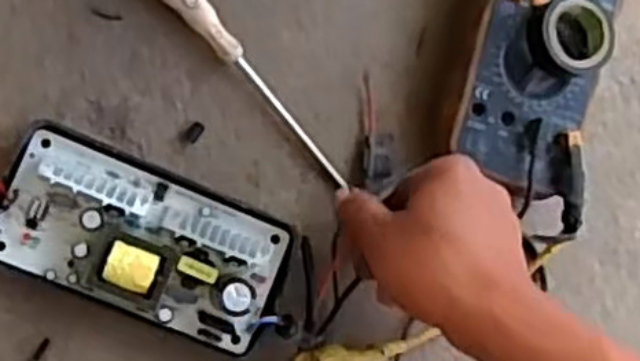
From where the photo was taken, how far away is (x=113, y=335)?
0.539m

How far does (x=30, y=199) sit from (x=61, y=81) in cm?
7.4

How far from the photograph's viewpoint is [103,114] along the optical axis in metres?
0.549

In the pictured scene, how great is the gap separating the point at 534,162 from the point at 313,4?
0.167m

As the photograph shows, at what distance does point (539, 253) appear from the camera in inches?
23.91

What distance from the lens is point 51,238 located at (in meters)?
0.523

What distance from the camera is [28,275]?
20.67 inches

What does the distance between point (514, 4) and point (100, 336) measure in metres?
0.316

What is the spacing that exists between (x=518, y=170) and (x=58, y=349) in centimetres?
29.3

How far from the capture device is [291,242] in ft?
1.825

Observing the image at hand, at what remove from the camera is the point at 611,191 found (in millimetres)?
632

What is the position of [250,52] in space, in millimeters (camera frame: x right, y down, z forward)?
(-43, -78, 572)

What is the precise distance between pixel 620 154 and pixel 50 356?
0.389 m

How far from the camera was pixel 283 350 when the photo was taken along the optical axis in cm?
55.6

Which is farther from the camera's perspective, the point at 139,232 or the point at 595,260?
the point at 595,260

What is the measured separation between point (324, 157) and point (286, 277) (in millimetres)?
80

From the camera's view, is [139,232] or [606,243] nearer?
[139,232]

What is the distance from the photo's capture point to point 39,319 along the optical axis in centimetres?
53.1

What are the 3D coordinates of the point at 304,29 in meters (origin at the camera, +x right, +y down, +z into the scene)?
(-0.010, -0.094, 0.581)

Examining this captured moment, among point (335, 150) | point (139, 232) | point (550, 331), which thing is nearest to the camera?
point (550, 331)

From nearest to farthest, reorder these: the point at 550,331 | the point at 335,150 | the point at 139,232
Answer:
1. the point at 550,331
2. the point at 139,232
3. the point at 335,150

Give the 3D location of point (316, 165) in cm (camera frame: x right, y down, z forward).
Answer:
(-0.2, -0.9, 57.5)

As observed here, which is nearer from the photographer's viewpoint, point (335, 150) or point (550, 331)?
point (550, 331)
